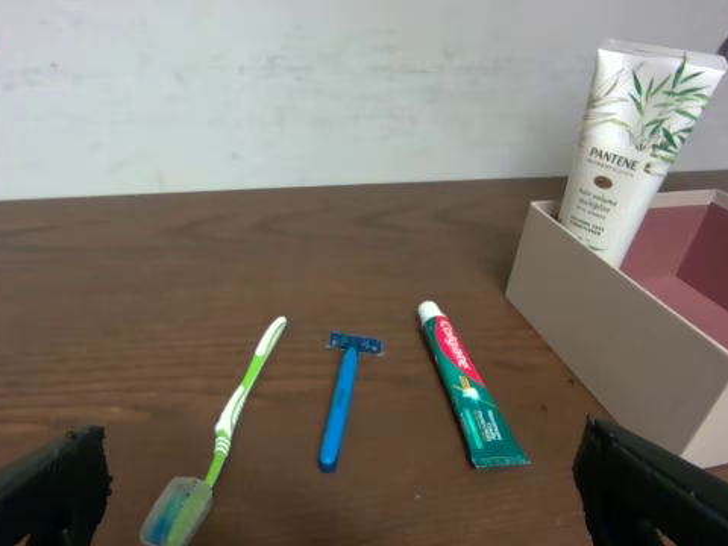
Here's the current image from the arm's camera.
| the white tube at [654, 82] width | 60mm. |
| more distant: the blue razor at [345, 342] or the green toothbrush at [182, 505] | The blue razor. |
